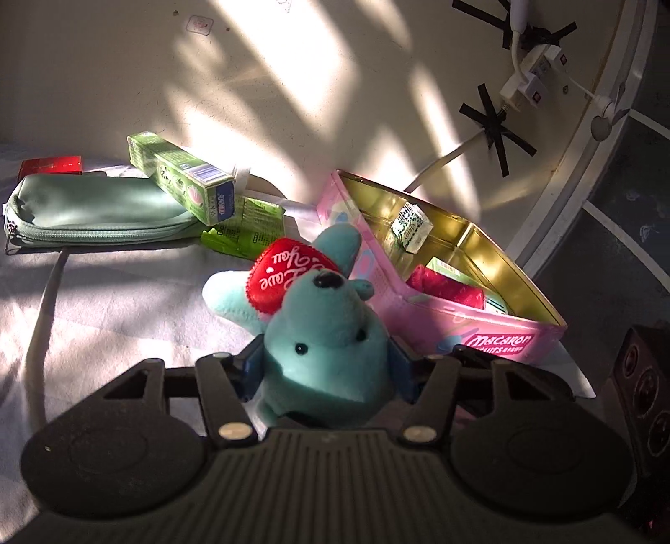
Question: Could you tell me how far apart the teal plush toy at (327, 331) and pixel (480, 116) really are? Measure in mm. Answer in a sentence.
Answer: distance from the teal plush toy at (327, 331) to pixel (480, 116) is roughly 519 mm

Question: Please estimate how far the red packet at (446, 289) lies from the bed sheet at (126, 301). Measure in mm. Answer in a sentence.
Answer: distance from the red packet at (446, 289) to the bed sheet at (126, 301) is roughly 295 mm

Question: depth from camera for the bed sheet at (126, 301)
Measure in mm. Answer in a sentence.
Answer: The distance between the lens and the bed sheet at (126, 301) is 197 mm.

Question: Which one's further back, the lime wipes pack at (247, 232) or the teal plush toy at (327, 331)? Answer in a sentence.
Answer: Comparing the teal plush toy at (327, 331) and the lime wipes pack at (247, 232), the more distant object is the lime wipes pack.

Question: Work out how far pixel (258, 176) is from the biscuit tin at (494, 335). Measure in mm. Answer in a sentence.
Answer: distance from pixel (258, 176) to the biscuit tin at (494, 335) is roughly 380 mm

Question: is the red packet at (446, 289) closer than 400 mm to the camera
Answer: yes

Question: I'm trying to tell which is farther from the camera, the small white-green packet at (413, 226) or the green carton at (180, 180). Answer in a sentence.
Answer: Seen from the camera, of the small white-green packet at (413, 226) and the green carton at (180, 180) the further one is the small white-green packet.

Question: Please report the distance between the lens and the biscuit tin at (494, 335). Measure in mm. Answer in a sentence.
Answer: The z-distance from the camera to the biscuit tin at (494, 335) is 279 mm.

